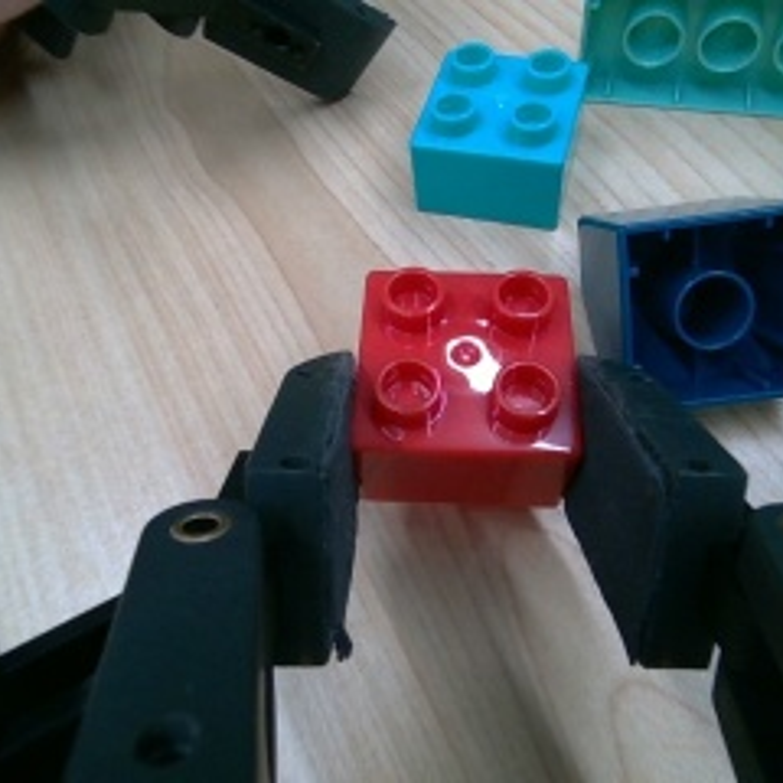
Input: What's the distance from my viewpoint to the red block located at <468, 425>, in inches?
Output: 3.6in
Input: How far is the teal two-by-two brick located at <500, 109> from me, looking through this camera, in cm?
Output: 14.7cm
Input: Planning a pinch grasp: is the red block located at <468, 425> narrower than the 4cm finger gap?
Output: Yes
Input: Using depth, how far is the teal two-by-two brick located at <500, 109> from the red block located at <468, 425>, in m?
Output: 0.084m
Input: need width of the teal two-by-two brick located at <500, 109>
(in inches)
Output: 1.2in
